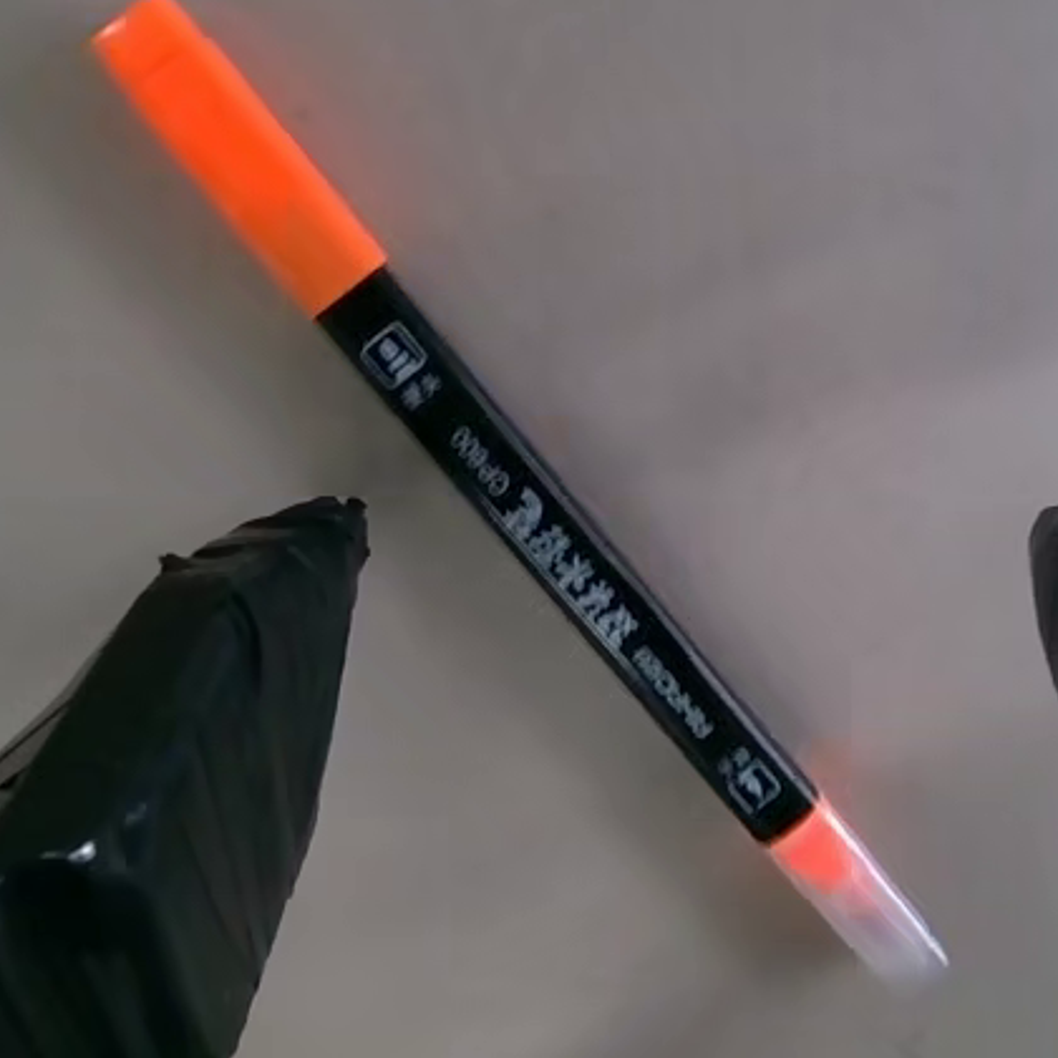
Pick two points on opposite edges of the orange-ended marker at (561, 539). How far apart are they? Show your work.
Physical size ≈ 14.9 cm
Opposite edges: (121, 13), (923, 971)
Size in the image = √((923 − 121)² + (971 − 13)²) = 1249 px
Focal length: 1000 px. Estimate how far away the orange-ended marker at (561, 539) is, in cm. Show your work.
Distance = focal length × physical size ÷ size in the image = 1000 × 14.9 ÷ 1249 = 11.9 cm
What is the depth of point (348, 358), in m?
0.10
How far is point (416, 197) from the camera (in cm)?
10.4
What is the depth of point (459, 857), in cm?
12.0
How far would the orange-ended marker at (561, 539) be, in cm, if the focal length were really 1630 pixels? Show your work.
Distance = focal length × physical size ÷ size in the image = 1630 × 14.9 ÷ 1249 = 19.4 cm
